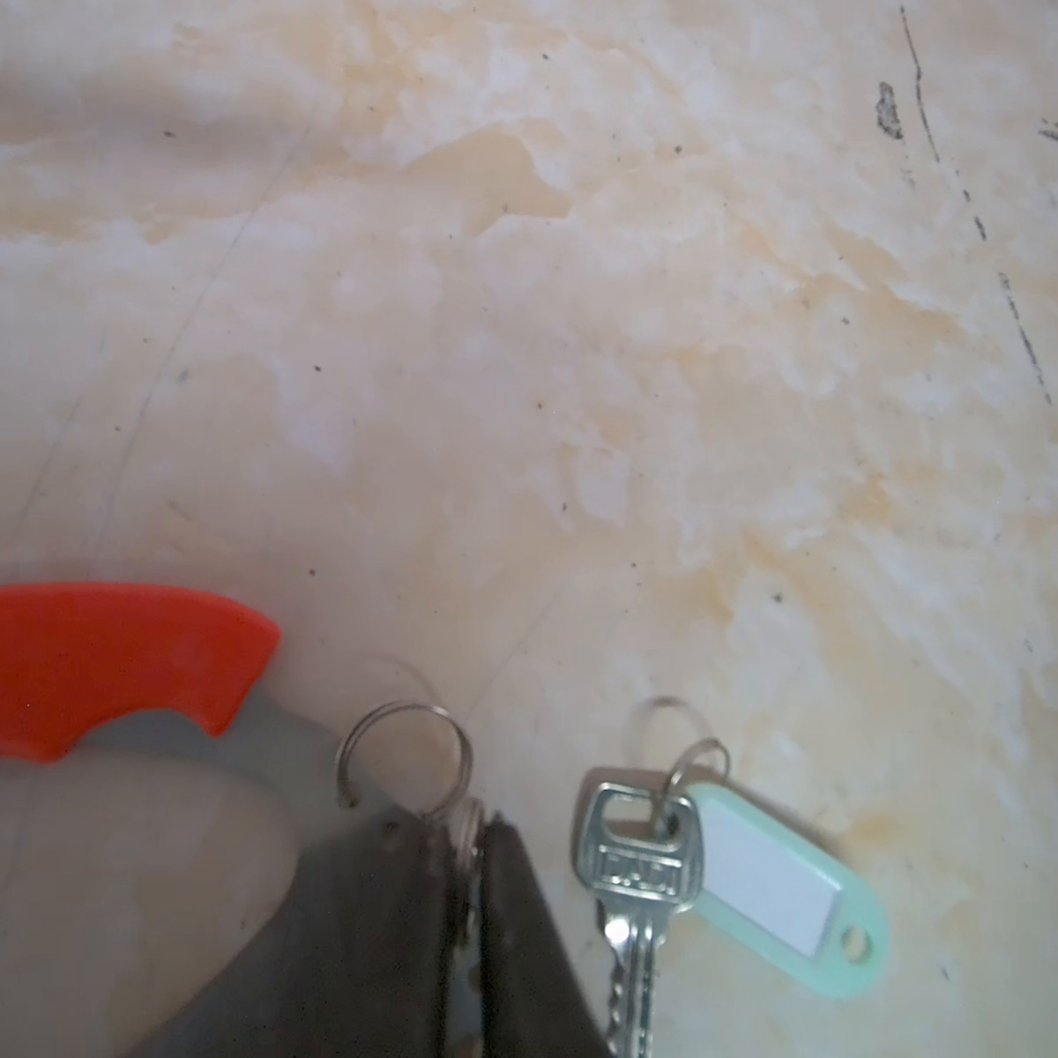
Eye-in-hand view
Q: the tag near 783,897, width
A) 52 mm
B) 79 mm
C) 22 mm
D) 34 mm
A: C
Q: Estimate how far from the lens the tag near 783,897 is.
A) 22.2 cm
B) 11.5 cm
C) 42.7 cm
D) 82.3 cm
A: B
